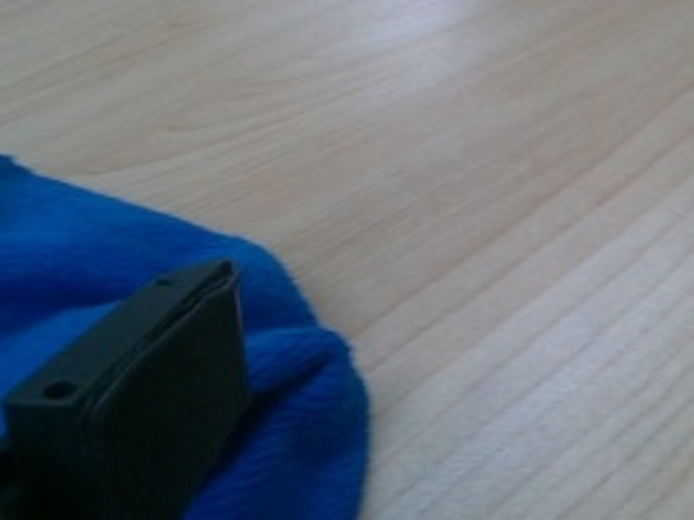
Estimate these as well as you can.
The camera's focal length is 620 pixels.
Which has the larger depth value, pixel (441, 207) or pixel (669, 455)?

pixel (441, 207)

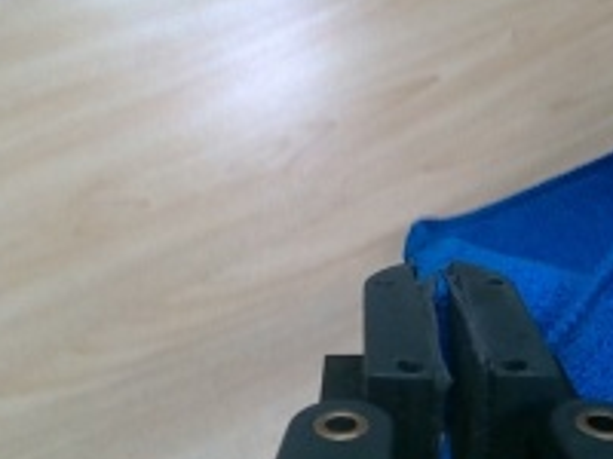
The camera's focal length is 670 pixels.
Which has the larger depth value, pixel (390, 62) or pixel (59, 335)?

pixel (390, 62)

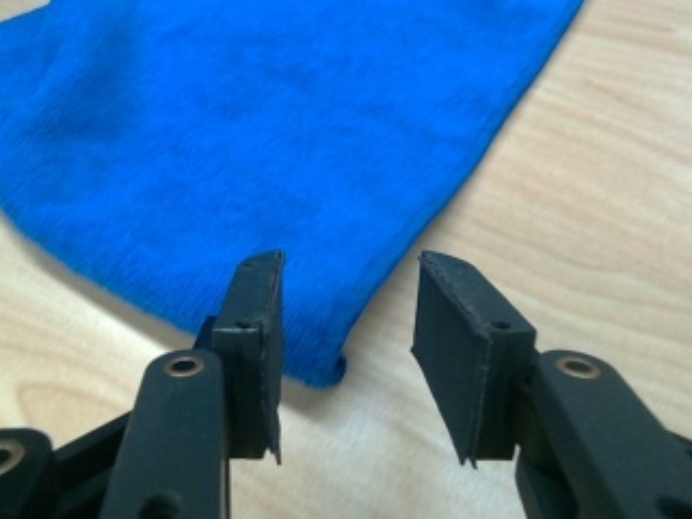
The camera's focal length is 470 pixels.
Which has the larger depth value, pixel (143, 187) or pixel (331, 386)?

pixel (143, 187)

